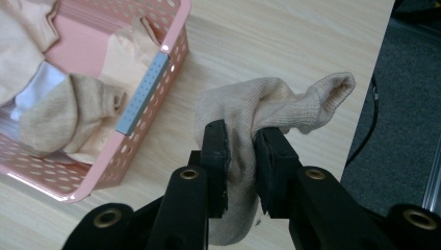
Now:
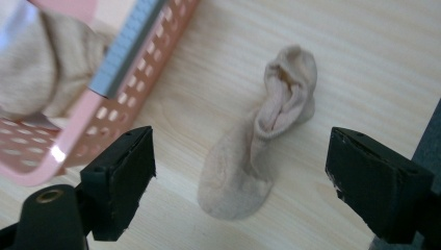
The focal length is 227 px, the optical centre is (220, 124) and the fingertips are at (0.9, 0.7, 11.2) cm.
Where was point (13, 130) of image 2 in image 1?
[41, 165]
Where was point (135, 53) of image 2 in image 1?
[146, 104]
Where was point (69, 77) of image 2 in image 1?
[86, 121]
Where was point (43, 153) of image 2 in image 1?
[69, 181]
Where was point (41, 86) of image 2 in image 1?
[65, 129]
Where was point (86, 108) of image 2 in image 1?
[113, 143]
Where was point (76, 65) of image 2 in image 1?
[93, 111]
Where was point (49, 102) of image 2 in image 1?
[69, 141]
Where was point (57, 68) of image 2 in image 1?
[78, 114]
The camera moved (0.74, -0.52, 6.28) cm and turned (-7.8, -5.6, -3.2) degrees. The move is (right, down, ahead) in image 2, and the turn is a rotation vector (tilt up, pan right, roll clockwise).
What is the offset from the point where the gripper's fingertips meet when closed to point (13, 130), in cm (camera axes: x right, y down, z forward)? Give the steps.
In image 1: (41, 165)
Lens distortion: small
Without the rotation = (41, 165) rotated by (7.8, 5.6, 3.2) degrees = (75, 123)
Parallax in x = 75 - 13 = 62 px
Pixels from centre = 75 - 220 = -145 px
Depth = (focal length · move right - pixels from centre · move ahead) / parallax = (227 · 0.74 - (-145) · 6.28) / 62 = (167.98 - (-910.6)) / 62 = 1078.58 / 62 = 17.4 cm
Right of the camera ≈ -16.1 cm
Down from the camera ≈ 0.5 cm
Offset = (right, down, depth) - fingertips = (-16.1, 0.5, 17.4) - (0.9, 0.7, 11.2) = (-17.0, -0.2, 6.2) cm
If I closed now, would that point be between the fingertips? no
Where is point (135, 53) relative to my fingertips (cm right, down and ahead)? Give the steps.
In image 1: (146, 104)
Lens distortion: small
Without the rotation = (146, 104) rotated by (7.8, 5.6, 3.2) degrees = (171, 70)
Parallax in x = 171 - 135 = 36 px
Pixels from centre = 171 - 220 = -49 px
Depth = (focal length · move right - pixels from centre · move ahead) / parallax = (227 · 0.74 - (-49) · 6.28) / 36 = (167.98 - (-307.72)) / 36 = 475.7 / 36 = 13.2 cm
Right of the camera = (x - centre x) · depth / focal length = (135 - 220) · 13.2 / 227 = -4.9 cm
Down from the camera = (y - centre y) · depth / focal length = (53 - 124) · 13.2 / 227 = -4.1 cm
Offset = (right, down, depth) - fingertips = (-4.9, -4.1, 13.2) - (0.9, 0.7, 11.2) = (-5.8, -4.8, 2.0) cm
If I closed now, would that point be between the fingertips? no
